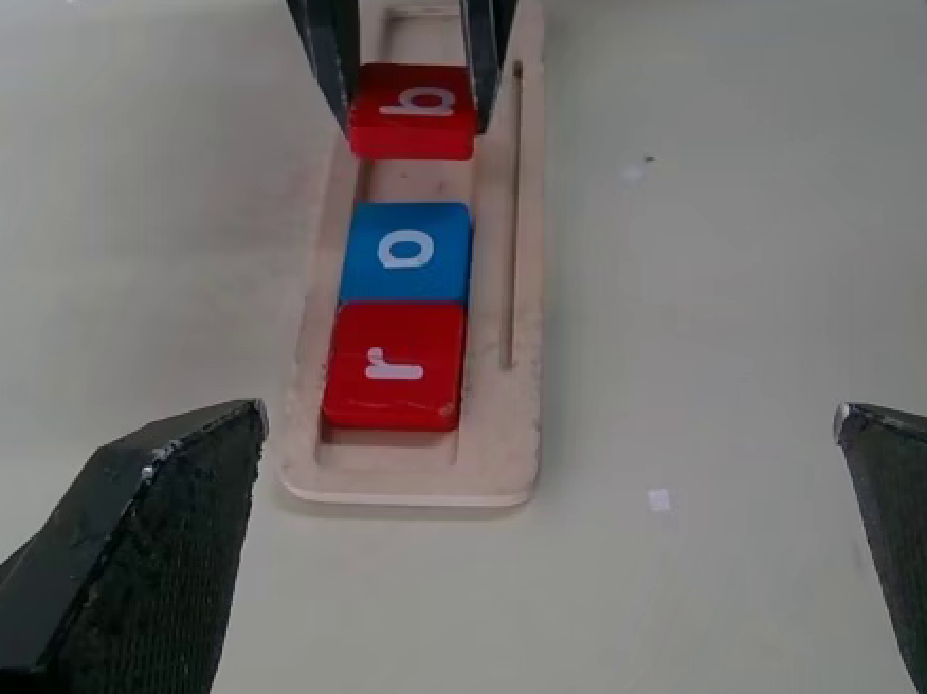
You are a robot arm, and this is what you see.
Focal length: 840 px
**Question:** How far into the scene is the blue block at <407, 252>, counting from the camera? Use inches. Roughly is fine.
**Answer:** 8 in.

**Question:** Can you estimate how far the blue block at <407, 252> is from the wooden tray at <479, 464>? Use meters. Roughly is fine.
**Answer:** 0.06 m.

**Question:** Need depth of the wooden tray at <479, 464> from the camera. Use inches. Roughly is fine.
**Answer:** 7 in.

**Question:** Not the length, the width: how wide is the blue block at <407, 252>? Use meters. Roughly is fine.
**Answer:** 0.03 m.

